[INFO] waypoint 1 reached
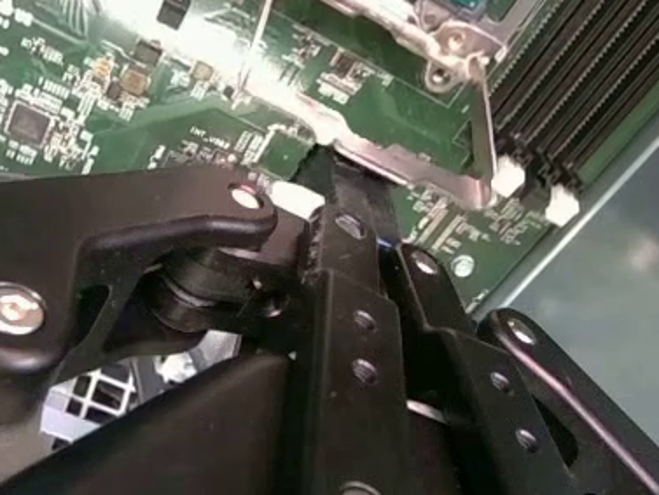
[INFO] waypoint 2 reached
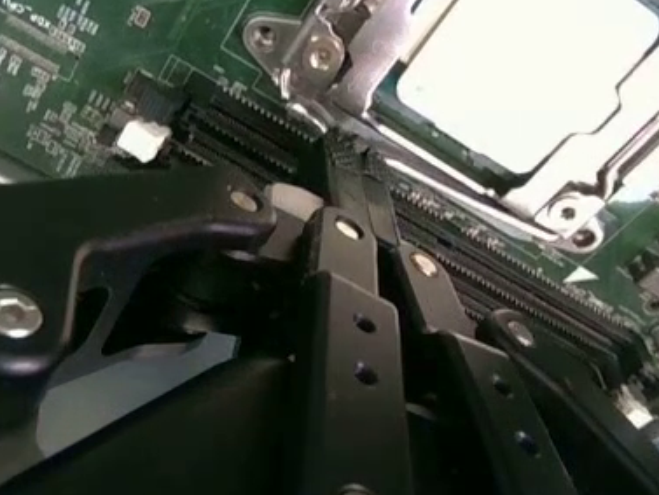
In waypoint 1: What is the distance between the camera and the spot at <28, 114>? 20.3 cm
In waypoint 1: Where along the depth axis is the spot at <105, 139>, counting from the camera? 20.9 cm
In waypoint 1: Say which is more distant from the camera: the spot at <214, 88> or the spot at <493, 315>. the spot at <214, 88>
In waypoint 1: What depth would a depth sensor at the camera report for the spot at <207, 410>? 7.4 cm
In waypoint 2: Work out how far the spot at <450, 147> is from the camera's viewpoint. 16.3 cm
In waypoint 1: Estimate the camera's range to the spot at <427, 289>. 12.5 cm
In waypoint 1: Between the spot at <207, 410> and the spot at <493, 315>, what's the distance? 6.6 cm
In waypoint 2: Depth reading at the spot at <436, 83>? 14.8 cm
